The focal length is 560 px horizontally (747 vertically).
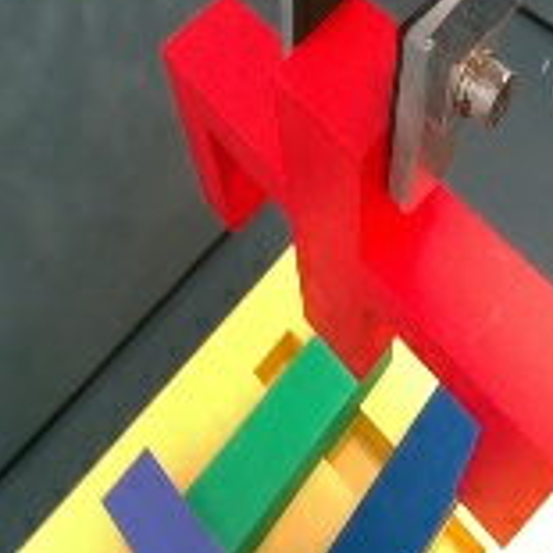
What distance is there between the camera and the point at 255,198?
10.05 inches

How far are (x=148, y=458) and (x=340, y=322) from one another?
0.499 feet

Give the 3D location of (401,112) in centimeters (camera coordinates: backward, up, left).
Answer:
(-12.5, 2.8, -2.9)

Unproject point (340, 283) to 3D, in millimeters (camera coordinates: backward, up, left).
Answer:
(-180, -2, -21)

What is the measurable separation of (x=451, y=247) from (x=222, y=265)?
0.331 meters

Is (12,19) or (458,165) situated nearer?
(12,19)

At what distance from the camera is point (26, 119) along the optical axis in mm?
406

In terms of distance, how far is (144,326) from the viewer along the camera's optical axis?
1.499 feet

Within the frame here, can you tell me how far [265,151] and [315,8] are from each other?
4.4 centimetres

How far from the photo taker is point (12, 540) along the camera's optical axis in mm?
396

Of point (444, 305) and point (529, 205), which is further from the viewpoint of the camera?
point (529, 205)

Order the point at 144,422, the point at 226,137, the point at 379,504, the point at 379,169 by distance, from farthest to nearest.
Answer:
1. the point at 144,422
2. the point at 379,504
3. the point at 226,137
4. the point at 379,169

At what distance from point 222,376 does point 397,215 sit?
0.759 feet

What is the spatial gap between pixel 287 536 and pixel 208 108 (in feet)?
0.666

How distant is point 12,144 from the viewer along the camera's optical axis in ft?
1.322

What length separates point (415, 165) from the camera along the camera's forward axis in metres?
0.132

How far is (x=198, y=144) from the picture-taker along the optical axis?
0.230 m

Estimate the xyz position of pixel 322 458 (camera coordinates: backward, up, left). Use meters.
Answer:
(-0.340, -0.082, -0.029)

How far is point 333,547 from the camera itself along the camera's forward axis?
0.292 meters

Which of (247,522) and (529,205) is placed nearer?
(247,522)

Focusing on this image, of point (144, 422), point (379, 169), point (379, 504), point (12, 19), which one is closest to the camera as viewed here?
point (379, 169)

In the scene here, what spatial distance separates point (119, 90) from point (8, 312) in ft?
0.472

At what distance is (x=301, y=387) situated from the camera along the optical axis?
1.089 feet
